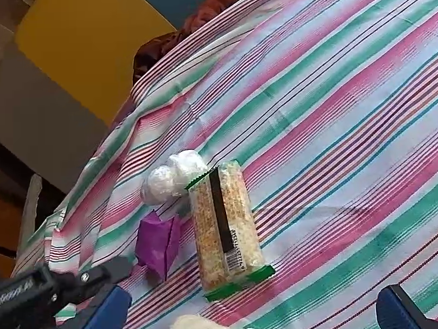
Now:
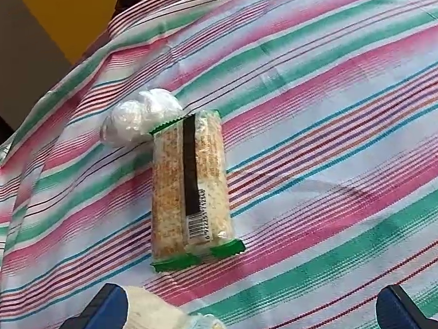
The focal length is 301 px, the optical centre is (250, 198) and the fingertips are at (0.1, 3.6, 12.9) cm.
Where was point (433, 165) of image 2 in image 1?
[421, 172]
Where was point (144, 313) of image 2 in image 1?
out of view
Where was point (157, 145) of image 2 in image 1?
[192, 198]
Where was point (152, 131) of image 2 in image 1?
[186, 187]
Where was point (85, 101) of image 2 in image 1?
[126, 165]
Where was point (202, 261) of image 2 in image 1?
[243, 287]
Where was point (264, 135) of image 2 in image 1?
[277, 175]
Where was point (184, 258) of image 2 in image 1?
[228, 287]
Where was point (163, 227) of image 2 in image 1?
[208, 265]
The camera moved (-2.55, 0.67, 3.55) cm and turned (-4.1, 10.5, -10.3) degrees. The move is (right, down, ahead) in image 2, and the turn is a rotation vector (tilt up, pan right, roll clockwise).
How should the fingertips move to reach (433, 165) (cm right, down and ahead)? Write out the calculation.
Same point in image 1: (421, 172)
Lens distortion: large, but it has little effect on this depth
Without the rotation = (421, 172) rotated by (4.1, -10.5, 10.3) degrees = (359, 177)
Shift in x = 359 − 433 = -74 px
Pixels from centre = 359 − 250 = 109 px
Depth = (focal length × move right − pixels from centre × move ahead) / shift = (301 × (-2.55) − 109 × 3.55) / (-74) = (-767.55 − 386.95) / (-74) = -1154.5 / (-74) = 15.6 cm
Right of the camera ≈ 11.0 cm
Down from the camera ≈ -2.0 cm
From the fingertips = (right, down, depth) − fingertips = (11.0, -2.0, 15.6) − (0.1, 3.6, 12.9) = (10.9, -5.6, 2.7) cm
Would closing now pinch that exact spot? no
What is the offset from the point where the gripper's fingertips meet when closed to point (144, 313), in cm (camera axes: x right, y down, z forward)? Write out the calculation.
Same point in image 1: out of view, so can't triangulate
Depth by eye ≈ 13.0 cm
Right of the camera ≈ -5.1 cm
Down from the camera ≈ 5.5 cm
From the fingertips = (right, down, depth) − fingertips = (-5.1, 5.5, 13.0) − (0.1, 3.6, 12.9) = (-5.2, 1.9, 0.1) cm
Would closing now pinch that exact spot? no
